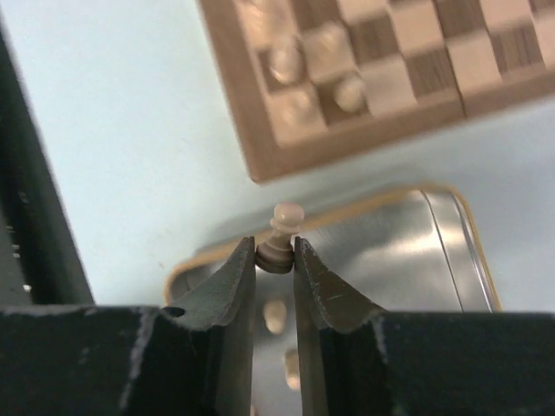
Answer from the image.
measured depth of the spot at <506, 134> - 10 inches
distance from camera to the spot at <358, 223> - 10 inches
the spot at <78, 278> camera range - 10 inches
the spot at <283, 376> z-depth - 10 inches
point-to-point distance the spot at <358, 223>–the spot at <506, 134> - 5 inches
